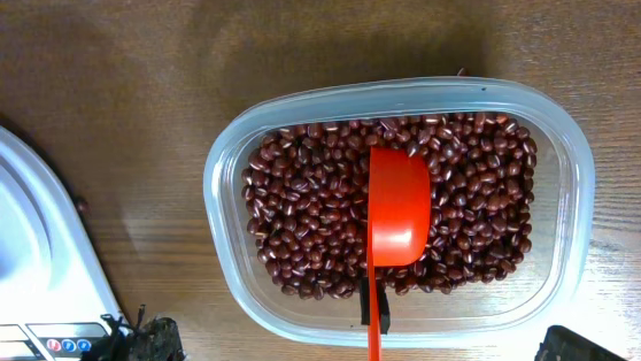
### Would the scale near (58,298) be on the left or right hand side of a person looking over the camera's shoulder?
Left.

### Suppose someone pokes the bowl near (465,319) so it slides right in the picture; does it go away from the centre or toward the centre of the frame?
Away from the centre.

